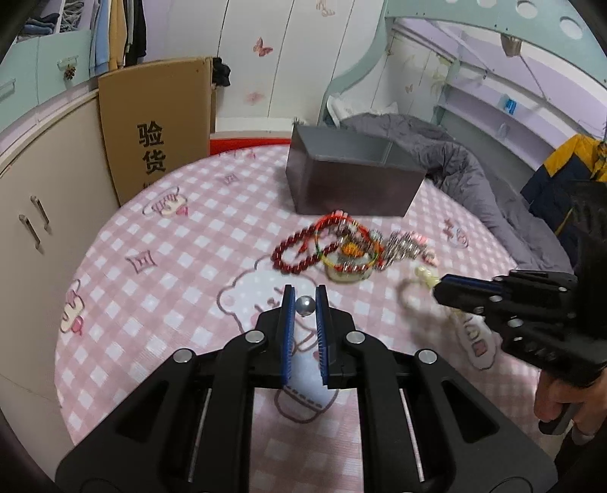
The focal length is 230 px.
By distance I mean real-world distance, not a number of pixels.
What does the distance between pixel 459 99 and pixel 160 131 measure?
2230mm

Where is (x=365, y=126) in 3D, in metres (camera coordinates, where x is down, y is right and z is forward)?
(-0.655, 0.363, 1.289)

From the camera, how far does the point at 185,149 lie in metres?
0.79

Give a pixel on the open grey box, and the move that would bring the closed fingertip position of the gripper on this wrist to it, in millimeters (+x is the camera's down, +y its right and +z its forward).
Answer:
(352, 181), offset (-87, 47, 96)

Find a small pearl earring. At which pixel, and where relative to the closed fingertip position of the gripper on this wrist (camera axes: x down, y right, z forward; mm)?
[305, 305], offset (3, 0, -9)

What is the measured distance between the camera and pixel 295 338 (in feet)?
0.49

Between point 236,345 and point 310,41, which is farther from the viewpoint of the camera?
point 310,41

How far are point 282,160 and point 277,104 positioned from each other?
1360mm

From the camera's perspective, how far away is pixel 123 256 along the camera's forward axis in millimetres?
160

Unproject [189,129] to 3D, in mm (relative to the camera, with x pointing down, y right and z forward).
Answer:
(-397, -437, 741)

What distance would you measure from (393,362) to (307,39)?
1683 mm

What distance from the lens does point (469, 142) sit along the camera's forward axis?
1549mm

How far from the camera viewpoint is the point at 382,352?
7.1 cm

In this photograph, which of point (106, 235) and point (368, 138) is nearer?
point (106, 235)

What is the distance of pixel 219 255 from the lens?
187 millimetres

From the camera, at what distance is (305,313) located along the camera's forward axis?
4.83 inches

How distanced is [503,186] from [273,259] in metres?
1.43

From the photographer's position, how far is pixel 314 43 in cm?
116.1

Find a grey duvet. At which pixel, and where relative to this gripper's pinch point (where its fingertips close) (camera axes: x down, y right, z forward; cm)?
(474,178), offset (-28.1, 73.2, 67.8)

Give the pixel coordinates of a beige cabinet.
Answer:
(34, 212)

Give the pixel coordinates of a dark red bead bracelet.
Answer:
(300,251)

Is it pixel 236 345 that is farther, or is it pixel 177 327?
pixel 177 327

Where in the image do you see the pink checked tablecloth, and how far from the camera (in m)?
[170,272], 0.164 m
